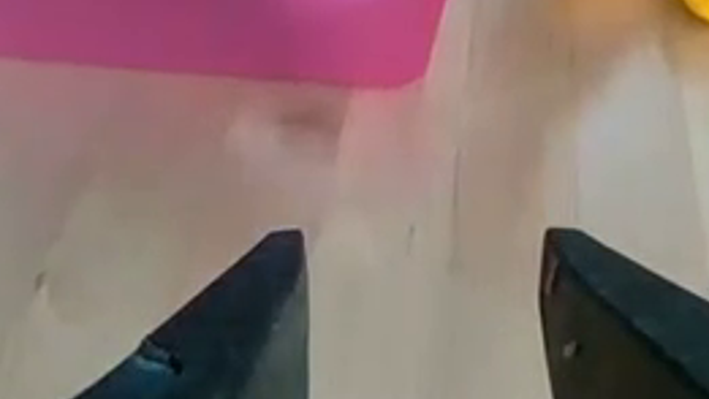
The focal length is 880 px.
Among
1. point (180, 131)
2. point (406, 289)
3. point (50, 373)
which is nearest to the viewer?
point (50, 373)

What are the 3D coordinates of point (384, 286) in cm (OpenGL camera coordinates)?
(1.0, -3.0, -31.3)

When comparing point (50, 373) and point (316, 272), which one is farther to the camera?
point (316, 272)

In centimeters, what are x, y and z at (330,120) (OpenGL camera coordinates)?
(-1.0, 3.3, -36.9)

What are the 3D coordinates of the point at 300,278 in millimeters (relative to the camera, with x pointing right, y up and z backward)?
(-6, -8, -94)

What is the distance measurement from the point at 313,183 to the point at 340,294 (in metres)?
0.054

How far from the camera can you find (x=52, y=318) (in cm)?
30.1

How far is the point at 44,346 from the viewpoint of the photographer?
0.294m

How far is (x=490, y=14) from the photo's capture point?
42.0cm

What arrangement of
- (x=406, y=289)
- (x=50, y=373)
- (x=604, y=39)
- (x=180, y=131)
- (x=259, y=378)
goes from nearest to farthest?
(x=259, y=378) < (x=50, y=373) < (x=406, y=289) < (x=180, y=131) < (x=604, y=39)

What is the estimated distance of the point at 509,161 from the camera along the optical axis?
355 millimetres

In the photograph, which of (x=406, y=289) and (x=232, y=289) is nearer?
(x=232, y=289)

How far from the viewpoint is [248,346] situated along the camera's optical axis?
76mm

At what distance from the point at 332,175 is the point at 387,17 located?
0.066 meters

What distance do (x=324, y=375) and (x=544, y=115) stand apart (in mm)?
153

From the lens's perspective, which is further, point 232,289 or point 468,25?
point 468,25

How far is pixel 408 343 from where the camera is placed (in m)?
0.298

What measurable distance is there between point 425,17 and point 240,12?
0.245ft

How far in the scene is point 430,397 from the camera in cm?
28.5

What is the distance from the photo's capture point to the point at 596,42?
40.8 centimetres

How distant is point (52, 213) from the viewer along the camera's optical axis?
13.06 inches

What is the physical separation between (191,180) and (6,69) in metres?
0.113

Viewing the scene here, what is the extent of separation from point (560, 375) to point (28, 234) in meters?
0.267
